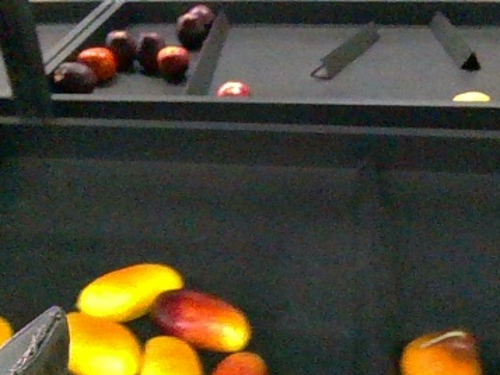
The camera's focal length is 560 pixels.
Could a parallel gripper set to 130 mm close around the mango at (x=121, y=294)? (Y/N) Y
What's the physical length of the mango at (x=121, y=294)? approx. 123 mm
